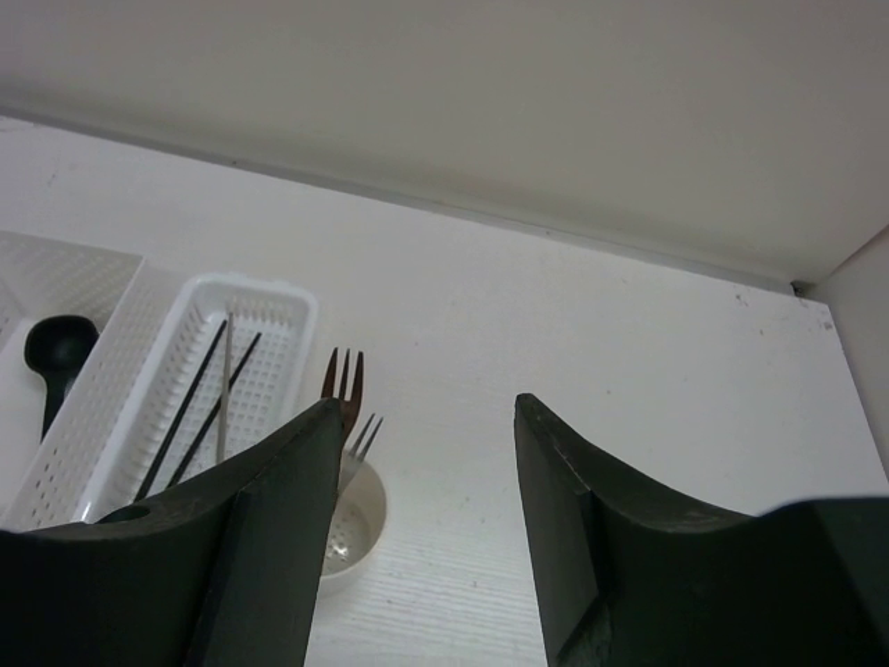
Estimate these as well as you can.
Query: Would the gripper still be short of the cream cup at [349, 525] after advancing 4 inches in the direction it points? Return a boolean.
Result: false
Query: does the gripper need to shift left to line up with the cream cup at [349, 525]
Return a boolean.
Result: true
